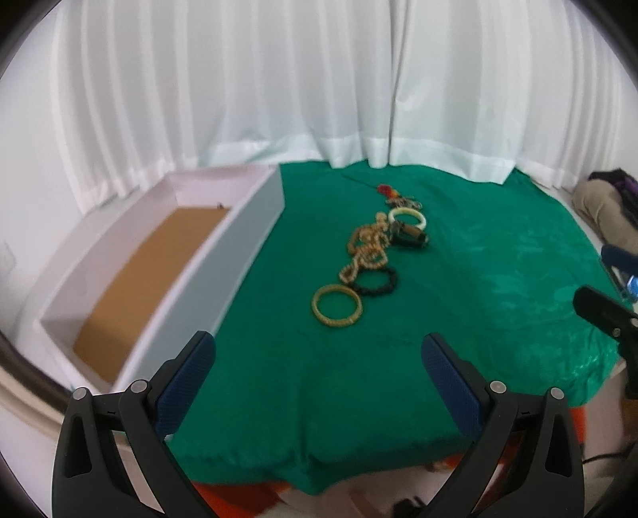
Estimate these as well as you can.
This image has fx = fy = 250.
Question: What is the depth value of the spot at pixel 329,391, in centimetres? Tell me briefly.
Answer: About 24.6 cm from the camera.

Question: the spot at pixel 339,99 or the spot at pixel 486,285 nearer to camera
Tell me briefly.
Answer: Looks like the spot at pixel 486,285.

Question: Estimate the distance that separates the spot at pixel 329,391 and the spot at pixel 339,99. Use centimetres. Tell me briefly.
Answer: About 65.2 cm, straight-line.

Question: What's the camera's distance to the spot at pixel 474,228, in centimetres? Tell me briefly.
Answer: Somewhere near 44.4 cm.

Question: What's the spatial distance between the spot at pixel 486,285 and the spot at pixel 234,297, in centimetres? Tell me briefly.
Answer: Roughly 40.9 cm.

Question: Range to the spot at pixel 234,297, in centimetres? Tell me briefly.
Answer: The spot at pixel 234,297 sits about 35.0 cm away.

